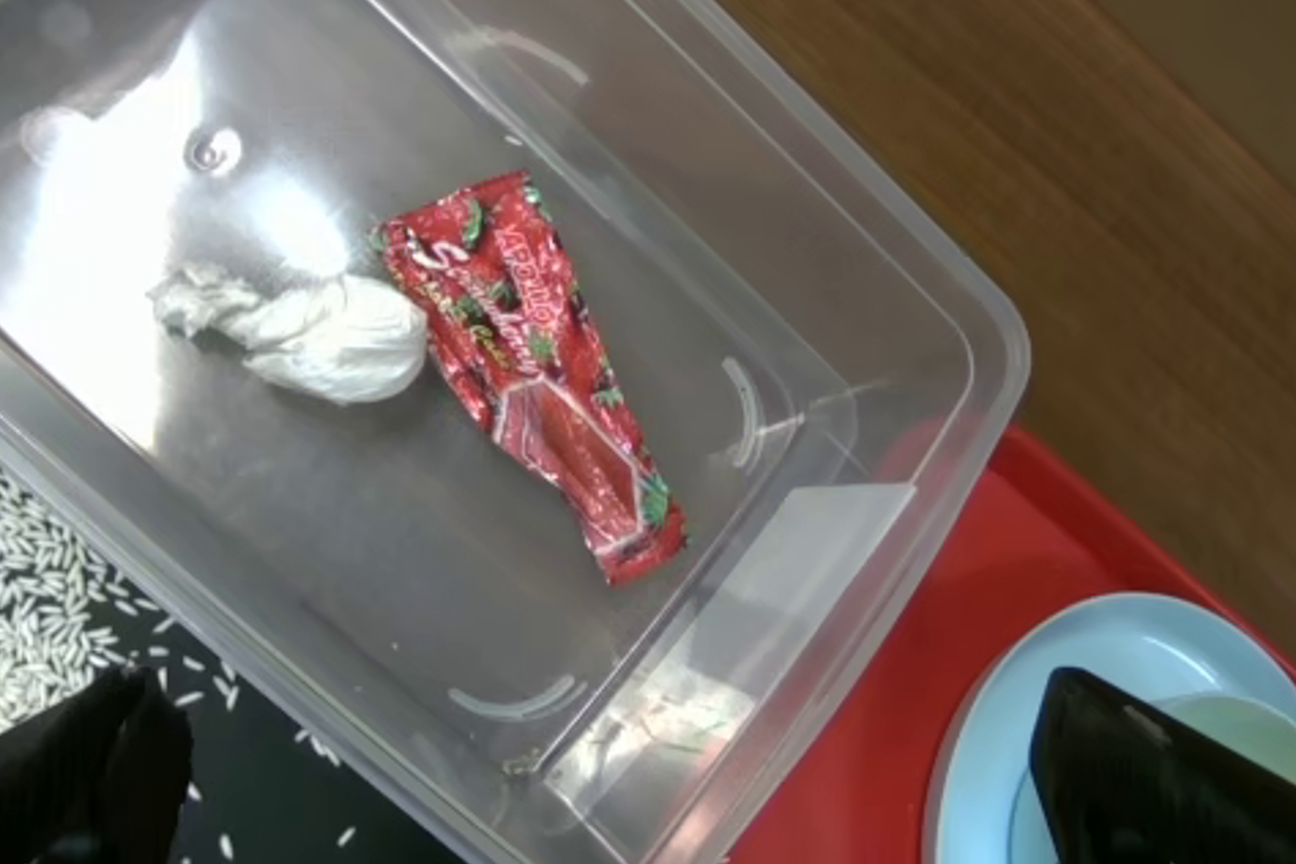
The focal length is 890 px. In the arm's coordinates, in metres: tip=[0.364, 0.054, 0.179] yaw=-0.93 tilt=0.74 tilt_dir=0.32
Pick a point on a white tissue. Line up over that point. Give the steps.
White tissue: pixel (332, 340)
Spot straight below the gripper: (438, 648)
Gap right in the image ≈ -0.036 m
Gap up in the image ≈ 0.083 m
Image right, in the arm's axes = (cos(yaw), sin(yaw)) = (cos(-0.93), sin(-0.93)) = (0.598, -0.802)
Image up, in the arm's axes = (-sin(yaw), cos(yaw)) = (0.802, 0.598)
Move = gap right × image right + gap up × image up = -0.036 × (0.598, -0.802) + 0.083 × (0.802, 0.598) = (0.045, 0.079) m
New position = tip + move = (0.364, 0.054) + (0.045, 0.079) = (0.409, 0.133) m
Length of the move = √(0.045² + 0.079²) = 0.091 m
Lined up already (within 0.02 m)? 0.091 ≥ 0.02, so no
